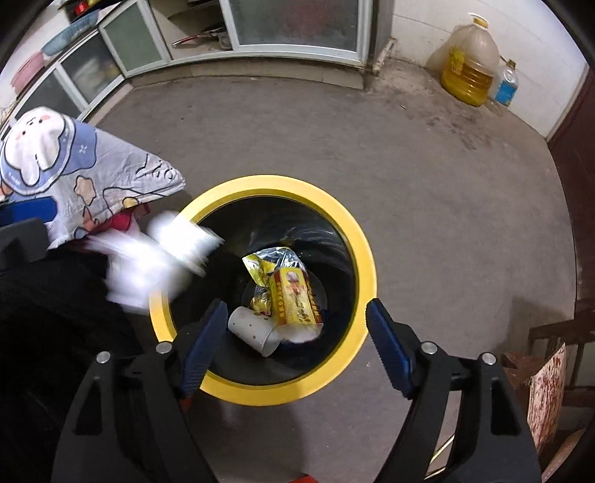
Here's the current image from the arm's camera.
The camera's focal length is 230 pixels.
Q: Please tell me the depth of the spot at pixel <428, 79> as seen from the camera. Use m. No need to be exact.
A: The depth is 0.82 meters.
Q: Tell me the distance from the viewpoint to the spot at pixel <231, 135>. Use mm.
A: 712 millimeters or so.
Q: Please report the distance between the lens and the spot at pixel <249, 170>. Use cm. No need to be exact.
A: That's 64 centimeters.
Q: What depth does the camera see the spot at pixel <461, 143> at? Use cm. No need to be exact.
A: 64 centimeters or so.
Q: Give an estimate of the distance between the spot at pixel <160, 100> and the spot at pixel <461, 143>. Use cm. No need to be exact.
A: approx 147 centimeters
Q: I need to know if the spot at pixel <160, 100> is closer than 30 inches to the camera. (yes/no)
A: No
